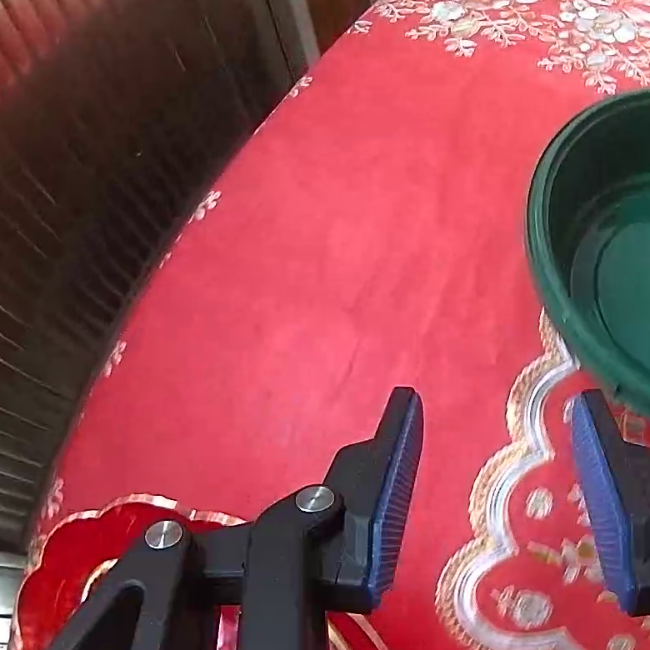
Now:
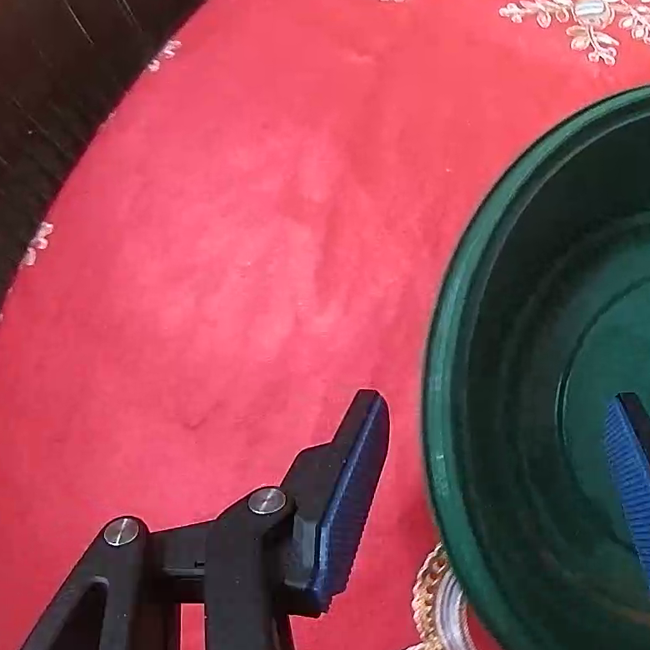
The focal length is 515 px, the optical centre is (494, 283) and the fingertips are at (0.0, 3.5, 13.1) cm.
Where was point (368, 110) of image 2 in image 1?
[457, 126]
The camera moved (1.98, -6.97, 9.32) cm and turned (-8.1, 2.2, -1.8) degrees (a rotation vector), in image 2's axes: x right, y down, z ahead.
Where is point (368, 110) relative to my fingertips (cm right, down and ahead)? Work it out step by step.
In image 1: (457, 126)
Lens distortion: too large to triangulate
Estimated depth: about 18.3 cm
Right of the camera: about -4.8 cm
Down from the camera: about -6.6 cm
From the fingertips = (right, down, depth) - fingertips = (-4.8, -6.6, 18.3) - (0.0, 3.5, 13.1) = (-4.8, -10.1, 5.2) cm
Between the fingers? no
